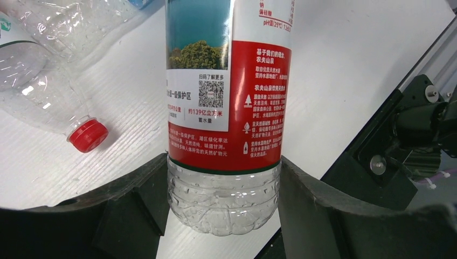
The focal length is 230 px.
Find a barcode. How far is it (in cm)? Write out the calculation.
Pixel: (212, 88)
Edges: (211, 81), (211, 107)
Size in the image = 107 - 81 = 26 px
Actual size ≈ 1.1 cm
Depth = focal length * actual size / size in the image = 230 * 1.1 / 26 = 9.7 cm
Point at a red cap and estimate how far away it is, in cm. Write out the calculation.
Pixel: (89, 135)
Edges: (76, 148), (100, 123)
Size in the image = sqrt((100 - 76)^2 + (148 - 123)^2) = 35 px
Actual size ≈ 3.1 cm
Depth = focal length * actual size / size in the image = 230 * 3.1 / 35 = 20.4 cm
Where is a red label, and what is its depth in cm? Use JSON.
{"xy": [240, 149], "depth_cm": 10.6}
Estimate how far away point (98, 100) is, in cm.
26.1
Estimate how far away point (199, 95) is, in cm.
10.1
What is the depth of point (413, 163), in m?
0.372
